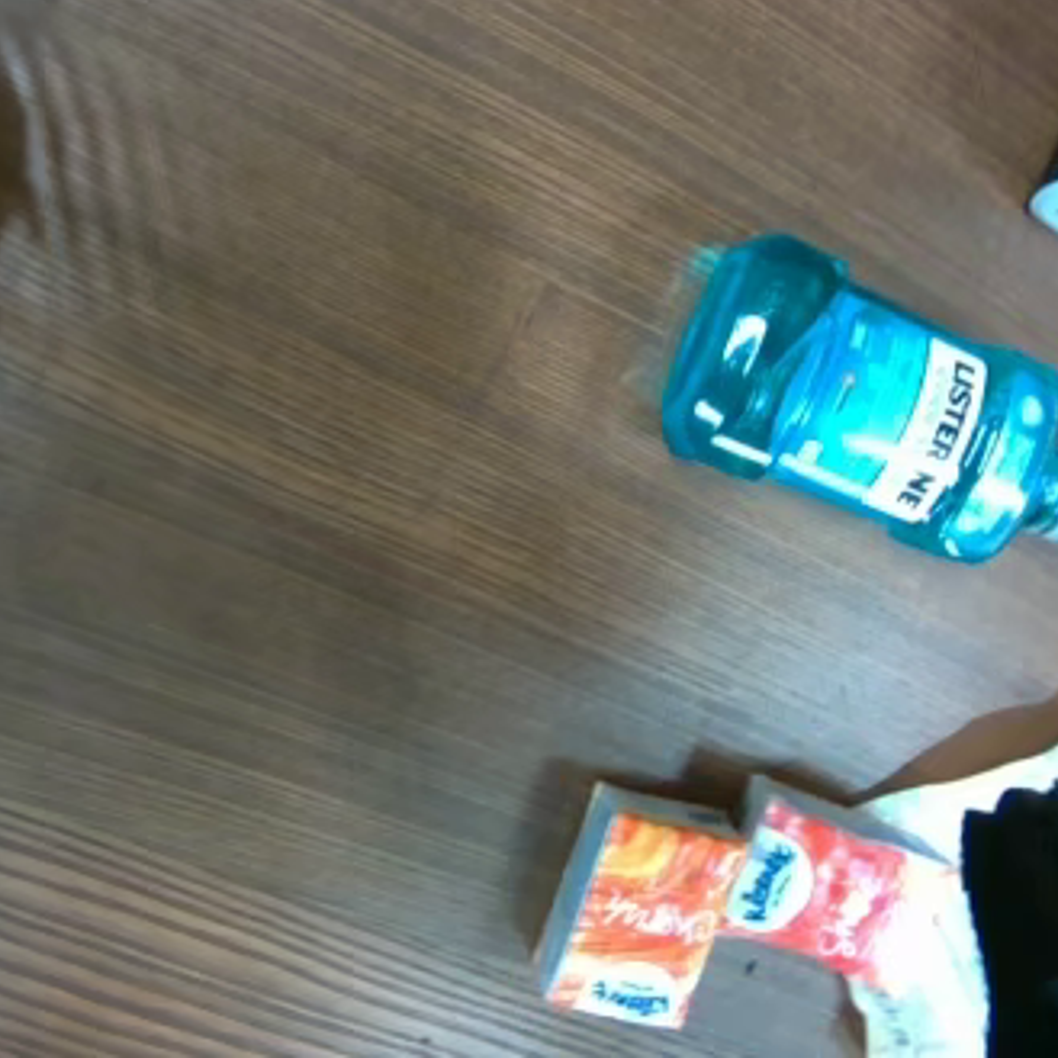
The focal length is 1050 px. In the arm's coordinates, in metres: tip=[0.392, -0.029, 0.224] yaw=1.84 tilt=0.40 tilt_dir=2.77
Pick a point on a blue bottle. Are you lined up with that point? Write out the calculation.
Blue bottle: at (837, 400)
Spot straight below the gripper: (267, 484)
Error right in the image ≈ 0.172 m
Error up in the image ≈ 0.027 m
Image right, in the arm's axes = (cos(yaw), sin(yaw)) = (cos(1.84), sin(1.84)) = (-0.266, 0.964)
Image up, in the arm's axes = (-sin(yaw), cos(yaw)) = (-0.964, -0.266)
Move = error right · image right + error up · image up = 0.172 · (-0.266, 0.964) + 0.027 · (-0.964, -0.266) = (-0.072, 0.159) m
Goal = tip + move = (0.392, -0.029) + (-0.072, 0.159) = (0.320, 0.130) m
Distance to move = √((-0.072)² + 0.159²) = 0.175 m
Lined up (within 0.02 m)? 0.175 ≥ 0.02, so no
